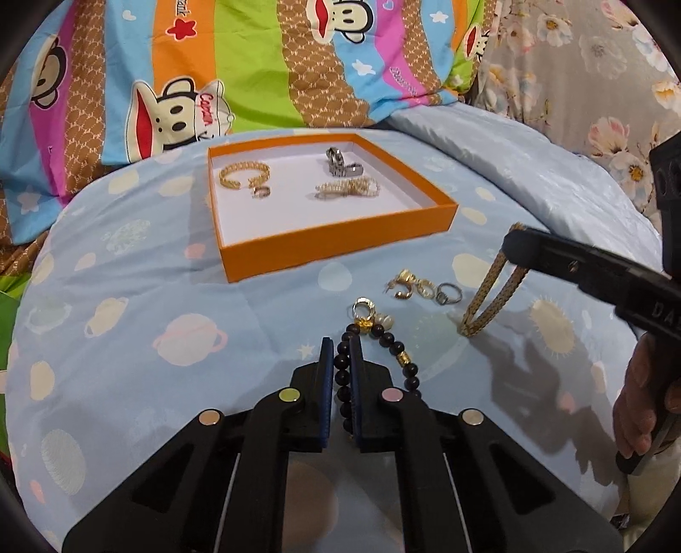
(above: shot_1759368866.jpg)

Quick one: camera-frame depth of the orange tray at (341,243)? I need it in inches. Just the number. 7.4
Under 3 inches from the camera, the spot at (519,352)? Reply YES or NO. NO
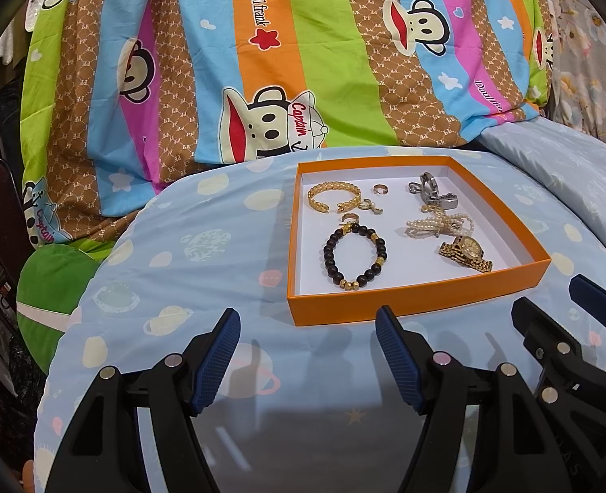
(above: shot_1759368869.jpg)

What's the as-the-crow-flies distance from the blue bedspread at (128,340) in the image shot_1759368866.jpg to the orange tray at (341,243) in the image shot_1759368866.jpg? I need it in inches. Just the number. 6.6
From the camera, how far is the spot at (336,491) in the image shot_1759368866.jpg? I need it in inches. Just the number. 3.7
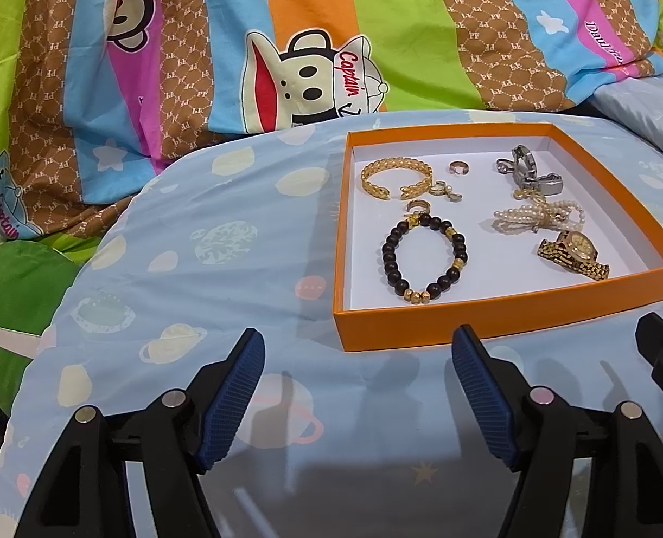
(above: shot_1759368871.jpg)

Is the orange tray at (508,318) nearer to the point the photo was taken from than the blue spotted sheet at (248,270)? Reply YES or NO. YES
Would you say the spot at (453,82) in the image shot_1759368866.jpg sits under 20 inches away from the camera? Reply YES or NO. NO
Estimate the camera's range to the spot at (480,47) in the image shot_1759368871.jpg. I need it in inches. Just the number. 15.4
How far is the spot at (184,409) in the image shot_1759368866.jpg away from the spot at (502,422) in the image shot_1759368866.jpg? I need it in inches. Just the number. 7.3
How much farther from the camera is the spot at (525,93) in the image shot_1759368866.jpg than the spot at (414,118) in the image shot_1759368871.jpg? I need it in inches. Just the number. 14.0
